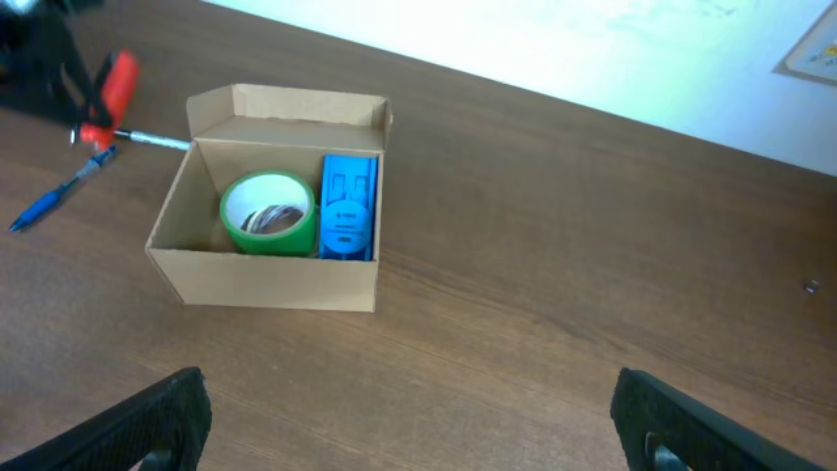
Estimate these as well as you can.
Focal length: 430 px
Still short of the green tape roll at pixel <268, 204> after the jaws advance 200 millimetres straight ahead?
Yes.
What is the remaining forward travel for the fingers to reach the box at pixel <266, 128>? A rough figure will do.
389 millimetres.
pointing line of jaws within 40 millimetres of the blue case at pixel <349, 172>
No.
I need the approach-axis distance from the fingertips to the blue case at pixel <349, 172>. A rough figure will do.
351 millimetres.
